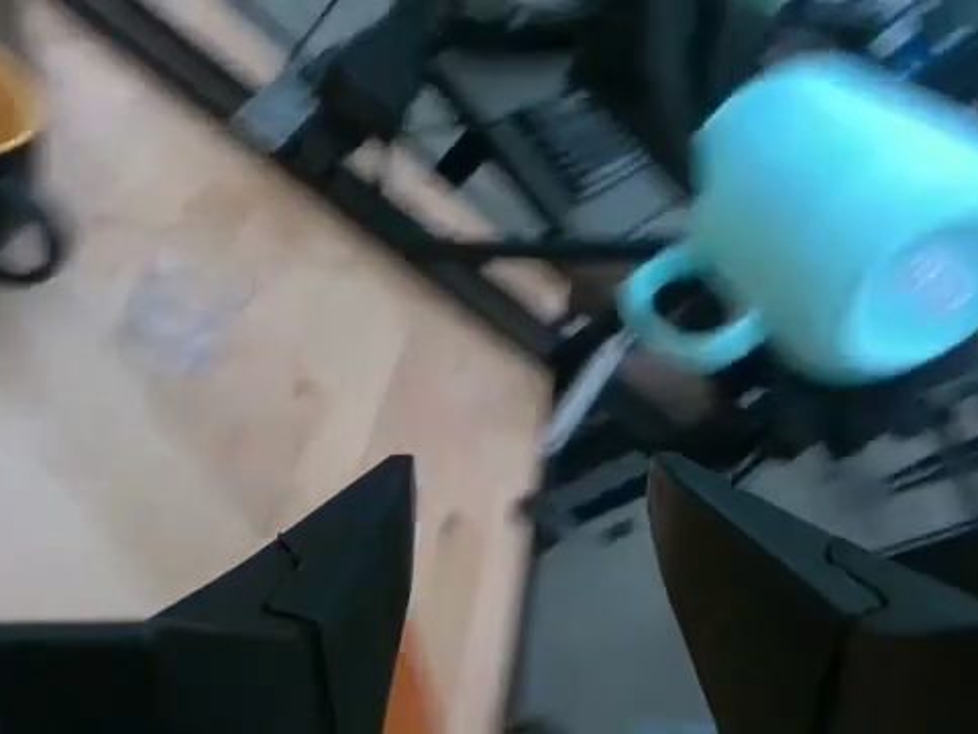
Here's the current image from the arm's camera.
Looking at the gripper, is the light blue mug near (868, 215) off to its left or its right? right
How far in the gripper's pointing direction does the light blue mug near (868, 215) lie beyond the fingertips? 4.3 in
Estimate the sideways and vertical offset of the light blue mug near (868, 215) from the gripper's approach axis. 4.4 in right, 1.3 in up
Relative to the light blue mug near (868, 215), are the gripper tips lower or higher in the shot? lower
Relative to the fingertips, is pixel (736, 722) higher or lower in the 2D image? lower
